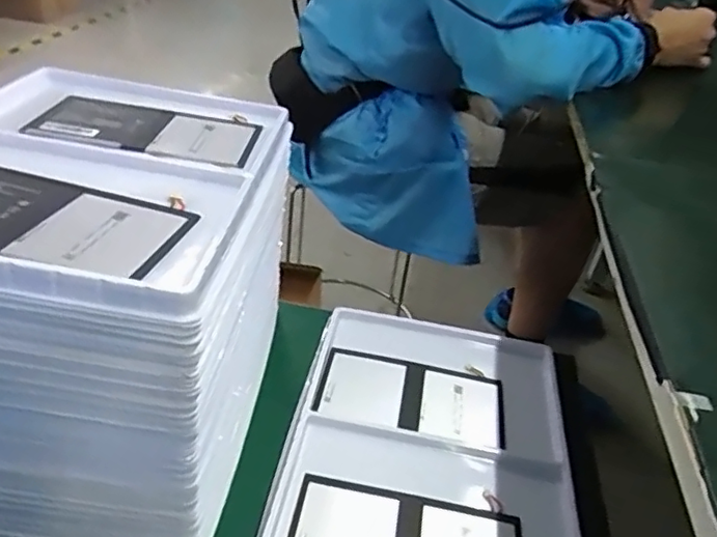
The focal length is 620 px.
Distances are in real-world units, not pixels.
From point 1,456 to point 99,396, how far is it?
9.0cm

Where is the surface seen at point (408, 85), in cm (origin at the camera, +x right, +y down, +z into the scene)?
(7.6, -27.8, 94.0)

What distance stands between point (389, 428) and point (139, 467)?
9.22 inches

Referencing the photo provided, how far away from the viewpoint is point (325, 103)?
1030 millimetres

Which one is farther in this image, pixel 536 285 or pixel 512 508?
pixel 536 285

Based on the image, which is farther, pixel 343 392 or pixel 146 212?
pixel 343 392

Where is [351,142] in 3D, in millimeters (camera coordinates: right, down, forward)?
(-12, -207, 1014)

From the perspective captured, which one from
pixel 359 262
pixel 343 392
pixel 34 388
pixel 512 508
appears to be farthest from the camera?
pixel 359 262

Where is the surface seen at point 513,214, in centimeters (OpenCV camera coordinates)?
(30.2, -10.6, 120.9)

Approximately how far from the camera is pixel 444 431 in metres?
0.552

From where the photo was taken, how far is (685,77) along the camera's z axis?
3.030ft

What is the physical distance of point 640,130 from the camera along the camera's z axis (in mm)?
862

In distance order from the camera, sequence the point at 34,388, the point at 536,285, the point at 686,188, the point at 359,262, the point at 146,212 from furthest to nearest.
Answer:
the point at 359,262, the point at 536,285, the point at 686,188, the point at 146,212, the point at 34,388

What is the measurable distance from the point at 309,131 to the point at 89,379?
792 millimetres

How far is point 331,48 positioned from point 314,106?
0.388ft

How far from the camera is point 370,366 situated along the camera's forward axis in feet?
2.038

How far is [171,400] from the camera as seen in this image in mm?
347

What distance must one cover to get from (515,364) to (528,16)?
0.394 metres

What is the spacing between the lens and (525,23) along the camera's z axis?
2.353 feet

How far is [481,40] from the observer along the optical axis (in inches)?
28.95

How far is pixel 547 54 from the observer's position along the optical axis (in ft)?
2.299

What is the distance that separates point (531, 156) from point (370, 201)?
29.7cm

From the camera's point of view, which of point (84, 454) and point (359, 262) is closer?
point (84, 454)
